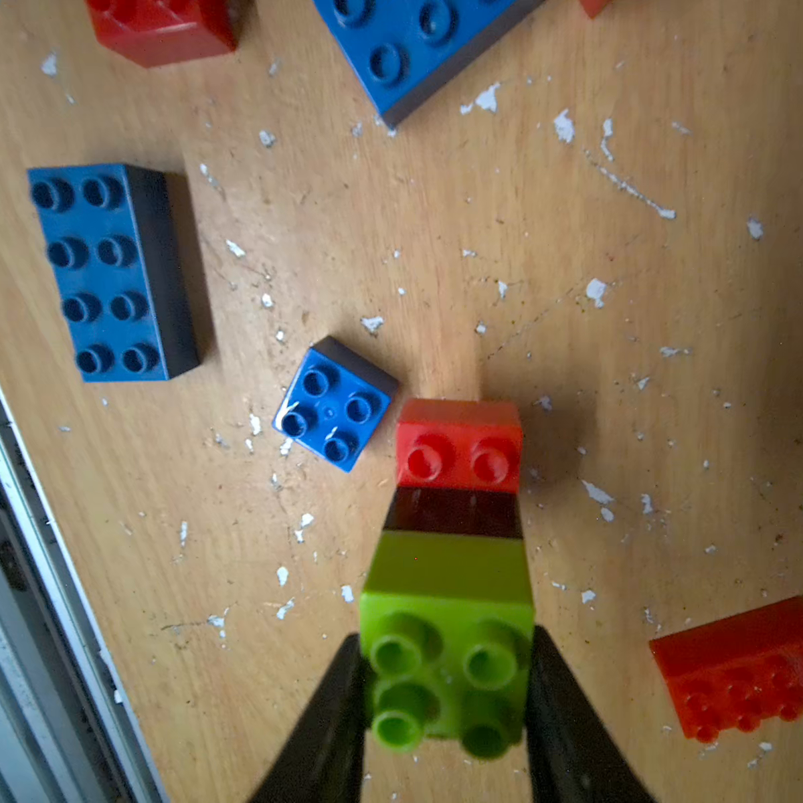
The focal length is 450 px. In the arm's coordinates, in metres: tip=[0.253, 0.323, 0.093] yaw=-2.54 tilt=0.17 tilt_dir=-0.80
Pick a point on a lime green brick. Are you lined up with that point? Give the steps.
Lime green brick: at (447, 578)
Where the gripper would land: (435, 655)
Gap right in the image ≈ 0.003 m
Gap up in the image ≈ 0.021 m
Image right, in the arm's axes = (cos(yaw), sin(yaw)) = (cos(-2.54), sin(-2.54)) = (-0.824, -0.566)
Image up, in the arm's axes = (-sin(yaw), cos(yaw)) = (0.566, -0.824)
Move = gap right × image right + gap up × image up = 0.003 × (-0.824, -0.566) + 0.021 × (0.566, -0.824) = (0.009, -0.019) m
New position = tip + move = (0.253, 0.323) + (0.009, -0.019) = (0.262, 0.304) m
Length of the move = √(0.009² + (-0.019)²) = 0.021 m
Lined up (within 0.02 m)? 0.021 ≥ 0.02, so no
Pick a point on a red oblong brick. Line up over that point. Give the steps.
Red oblong brick: at (748, 668)
Where the gripper would land: (435, 655)
Gap right in the image ≈ 0.120 m
Gap up in the image ≈ -0.067 m
Image right, in the arm's axes = (cos(yaw), sin(yaw)) = (cos(-2.54), sin(-2.54)) = (-0.824, -0.566)
Image up, in the arm's axes = (-sin(yaw), cos(yaw)) = (0.566, -0.824)
Move = gap right × image right + gap up × image up = 0.120 × (-0.824, -0.566) + (-0.067) × (0.566, -0.824) = (-0.137, -0.013) m
New position = tip + move = (0.253, 0.323) + (-0.137, -0.013) = (0.116, 0.310) m
Length of the move = √((-0.137)² + (-0.013)²) = 0.138 m
Lined up before the move (within 0.02 m)? 0.138 ≥ 0.02, so no
